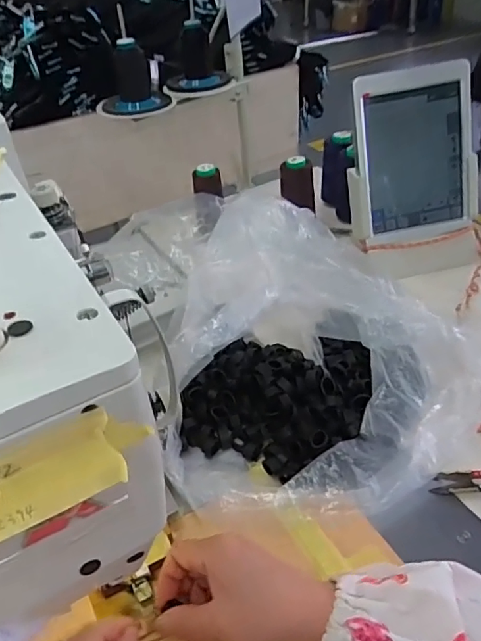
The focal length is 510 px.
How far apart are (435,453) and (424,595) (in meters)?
0.16

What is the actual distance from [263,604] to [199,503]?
0.447ft

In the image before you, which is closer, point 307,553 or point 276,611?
point 276,611

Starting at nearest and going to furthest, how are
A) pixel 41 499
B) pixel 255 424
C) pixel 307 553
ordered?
pixel 41 499
pixel 307 553
pixel 255 424

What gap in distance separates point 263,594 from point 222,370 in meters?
0.24

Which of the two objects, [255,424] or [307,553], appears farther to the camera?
[255,424]

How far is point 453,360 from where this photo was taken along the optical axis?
0.46 metres

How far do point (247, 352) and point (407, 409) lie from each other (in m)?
0.18

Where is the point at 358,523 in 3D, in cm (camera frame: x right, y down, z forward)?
(9.4, 16.1, 40.1)

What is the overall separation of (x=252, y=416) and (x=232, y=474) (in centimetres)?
6.3

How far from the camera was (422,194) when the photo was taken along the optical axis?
65.9 centimetres

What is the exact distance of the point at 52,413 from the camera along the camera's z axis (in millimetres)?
199

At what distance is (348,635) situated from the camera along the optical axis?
0.29m

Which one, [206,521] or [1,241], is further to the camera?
[206,521]

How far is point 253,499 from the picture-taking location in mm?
422

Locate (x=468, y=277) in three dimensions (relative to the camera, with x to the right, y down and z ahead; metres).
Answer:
(0.295, -0.055, 0.662)

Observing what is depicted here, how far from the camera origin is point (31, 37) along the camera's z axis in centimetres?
86.4

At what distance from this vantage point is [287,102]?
3.788 ft

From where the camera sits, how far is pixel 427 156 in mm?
642

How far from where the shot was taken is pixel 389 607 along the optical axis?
292mm

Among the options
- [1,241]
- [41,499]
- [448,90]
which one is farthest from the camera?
[448,90]

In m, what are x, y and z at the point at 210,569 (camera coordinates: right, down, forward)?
(-0.020, 0.162, 0.328)

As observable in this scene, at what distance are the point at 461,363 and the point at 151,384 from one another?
0.28 meters
